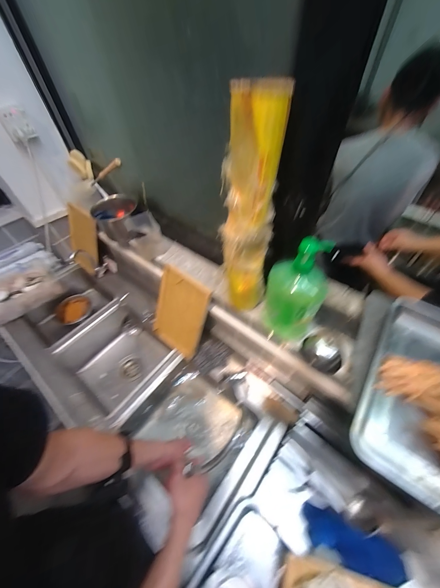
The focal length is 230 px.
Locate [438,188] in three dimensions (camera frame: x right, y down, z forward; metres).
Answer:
(1.337, -0.645, 1.393)

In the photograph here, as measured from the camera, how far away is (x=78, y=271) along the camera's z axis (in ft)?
3.81

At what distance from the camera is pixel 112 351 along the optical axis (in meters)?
1.00

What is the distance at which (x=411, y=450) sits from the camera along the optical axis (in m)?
0.41

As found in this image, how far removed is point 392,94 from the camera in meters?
0.84

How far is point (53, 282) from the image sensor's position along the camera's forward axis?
98.4cm

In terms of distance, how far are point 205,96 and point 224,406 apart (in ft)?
2.81

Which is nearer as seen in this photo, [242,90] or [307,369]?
[242,90]

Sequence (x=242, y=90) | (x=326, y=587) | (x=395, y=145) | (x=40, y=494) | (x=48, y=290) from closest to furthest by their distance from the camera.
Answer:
(x=242, y=90), (x=40, y=494), (x=326, y=587), (x=395, y=145), (x=48, y=290)

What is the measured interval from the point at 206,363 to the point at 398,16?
2178 millimetres

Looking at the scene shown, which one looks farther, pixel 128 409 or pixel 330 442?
pixel 128 409

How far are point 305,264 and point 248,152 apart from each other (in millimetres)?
210

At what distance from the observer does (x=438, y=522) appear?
0.42 meters

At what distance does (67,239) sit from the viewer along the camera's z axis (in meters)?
1.09

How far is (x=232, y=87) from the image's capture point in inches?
12.34

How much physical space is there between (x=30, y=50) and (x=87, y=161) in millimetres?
313

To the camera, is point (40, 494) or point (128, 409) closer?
point (40, 494)

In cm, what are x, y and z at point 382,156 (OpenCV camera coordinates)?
(62.0, -52.4, 86.9)

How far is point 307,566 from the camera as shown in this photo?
0.46 metres

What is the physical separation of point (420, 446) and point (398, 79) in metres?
1.15

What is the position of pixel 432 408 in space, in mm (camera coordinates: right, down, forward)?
(399, 215, 428)

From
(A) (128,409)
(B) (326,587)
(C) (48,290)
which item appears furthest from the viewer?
(C) (48,290)

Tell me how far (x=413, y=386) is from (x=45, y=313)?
144.1 cm
